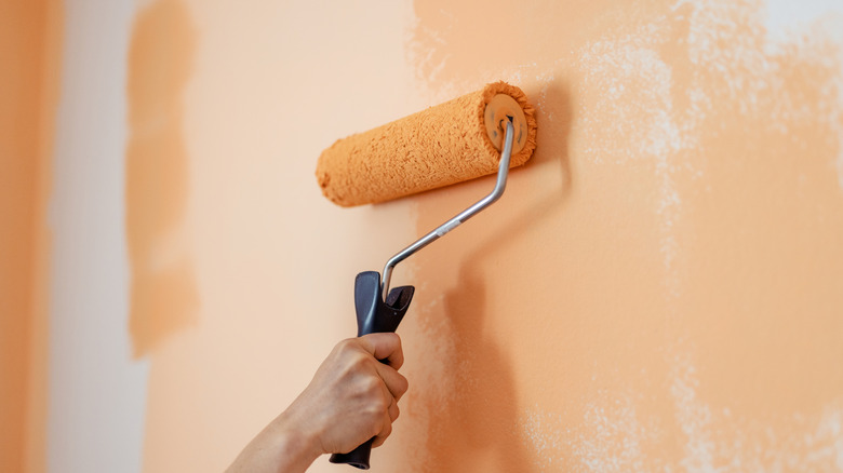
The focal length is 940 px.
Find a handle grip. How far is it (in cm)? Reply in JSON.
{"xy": [375, 323], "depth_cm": 65.1}
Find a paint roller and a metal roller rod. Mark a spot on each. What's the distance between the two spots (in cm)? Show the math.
Paint roller: pixel (419, 170), depth: about 65.9 cm
Metal roller rod: pixel (458, 216), depth: about 63.2 cm
Offset across the image: about 4.2 cm
Depth offset = 65.9 - 63.2 = 2.7 cm
Distance = sqrt(offset across the image^2 + depth offset^2) = sqrt(4.2^2 + 2.7^2) = 5.0 cm
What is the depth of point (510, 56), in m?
0.675
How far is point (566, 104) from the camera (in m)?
0.640
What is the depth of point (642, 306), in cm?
58.9
